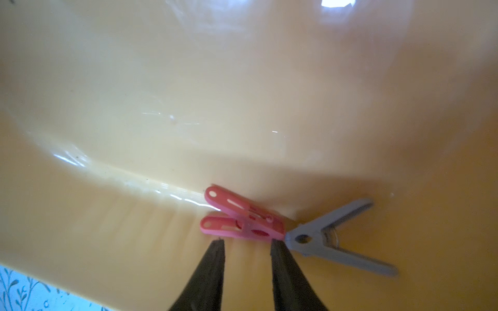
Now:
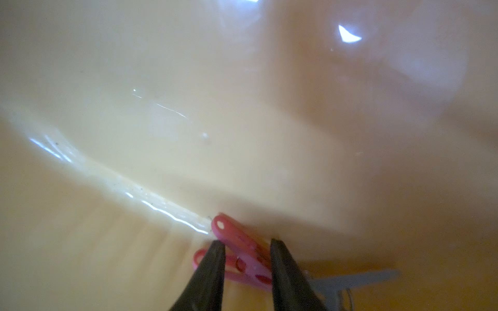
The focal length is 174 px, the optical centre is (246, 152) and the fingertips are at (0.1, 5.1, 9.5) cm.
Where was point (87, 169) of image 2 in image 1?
[104, 173]
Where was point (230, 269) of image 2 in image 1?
[231, 228]
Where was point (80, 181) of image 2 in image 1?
[100, 183]
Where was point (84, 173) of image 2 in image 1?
[103, 176]
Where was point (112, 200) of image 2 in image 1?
[127, 193]
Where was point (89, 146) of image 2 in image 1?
[95, 151]
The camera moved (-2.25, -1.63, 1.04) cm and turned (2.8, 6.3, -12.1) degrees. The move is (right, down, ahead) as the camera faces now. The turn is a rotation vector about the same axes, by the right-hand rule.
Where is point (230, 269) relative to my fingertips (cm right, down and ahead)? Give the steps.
Match in image 1: (231, 228)
Lens distortion: small
Without the rotation = (231, 228) rotated by (-2.8, -6.3, 12.1) degrees = (194, 233)
Disparity in x = 194 - 230 = -36 px
Pixels from centre = 194 - 246 = -52 px
Depth = (focal length · move right - pixels from centre · move ahead) / disparity = (174 · (-2.25) - (-52) · 1.04) / (-36) = (-391.5 - (-54.08)) / (-36) = -337.42 / (-36) = 9.4 cm
Right of the camera ≈ -0.9 cm
Down from the camera ≈ 5.9 cm
Offset = (right, down, depth) - fingertips = (-0.9, 5.9, 9.4) - (0.1, 5.1, 9.5) = (-1.0, 0.8, -0.1) cm
Would closing now pinch that exact spot? yes
